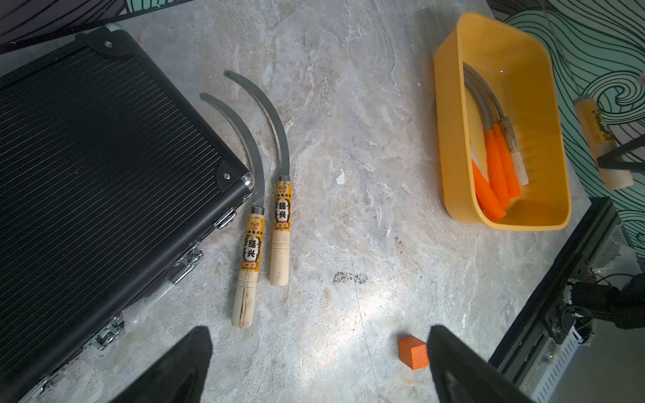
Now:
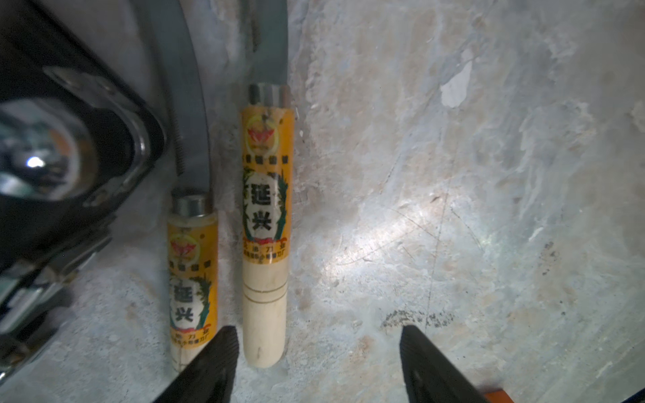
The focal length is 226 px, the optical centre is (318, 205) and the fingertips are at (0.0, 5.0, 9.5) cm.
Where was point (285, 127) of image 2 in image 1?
[289, 186]
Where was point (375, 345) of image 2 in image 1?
[331, 295]
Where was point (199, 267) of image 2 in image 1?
[259, 233]
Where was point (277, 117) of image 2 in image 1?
[287, 183]
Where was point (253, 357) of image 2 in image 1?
[276, 277]
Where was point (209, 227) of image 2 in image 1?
[264, 219]
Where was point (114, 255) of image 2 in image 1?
[218, 238]
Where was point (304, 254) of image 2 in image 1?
[294, 239]
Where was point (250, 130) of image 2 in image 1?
[279, 187]
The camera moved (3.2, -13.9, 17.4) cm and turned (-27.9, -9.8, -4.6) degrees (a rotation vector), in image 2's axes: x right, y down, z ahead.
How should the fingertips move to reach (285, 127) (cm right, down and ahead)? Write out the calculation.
Same point in image 1: (289, 186)
Lens distortion: small
Corrected for the turn = (289, 186) rotated by (27.9, 9.8, 4.6) degrees = (334, 59)
Parallax in y = 59 - 127 = -68 px
Pixels from centre = 59 - 205 = -146 px
Depth = (focal length * move down - pixels from centre * move ahead) / parallax = (226 * (-13.9) - (-146) * 17.4) / (-68) = (-3141.4 - (-2540.4)) / (-68) = -601 / (-68) = 8.8 cm
Right of the camera = (x - centre x) * depth / focal length = (285 - 318) * 8.8 / 226 = -1.3 cm
Down from the camera = (y - centre y) * depth / focal length = (127 - 205) * 8.8 / 226 = -3.0 cm
Offset = (right, down, depth) - fingertips = (-1.3, -3.0, 8.8) - (0.0, 5.0, 9.5) = (-1.3, -8.0, -0.7) cm
If I closed now, would that point be between the fingertips? no
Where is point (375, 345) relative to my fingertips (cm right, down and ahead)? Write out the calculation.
Same point in image 1: (331, 295)
Lens distortion: small
Corrected for the turn = (331, 295) rotated by (27.9, 9.8, 4.6) degrees = (366, 183)
Parallax in y = 183 - 345 = -162 px
Pixels from centre = 183 - 205 = -22 px
Depth = (focal length * move down - pixels from centre * move ahead) / parallax = (226 * (-13.9) - (-22) * 17.4) / (-162) = (-3141.4 - (-382.8)) / (-162) = -2758.6 / (-162) = 17.0 cm
Right of the camera ≈ 4.3 cm
Down from the camera ≈ 9.9 cm
Offset = (right, down, depth) - fingertips = (4.3, 9.9, 17.0) - (0.0, 5.0, 9.5) = (4.3, 4.9, 7.5) cm
If I closed now, would that point be between the fingertips? no
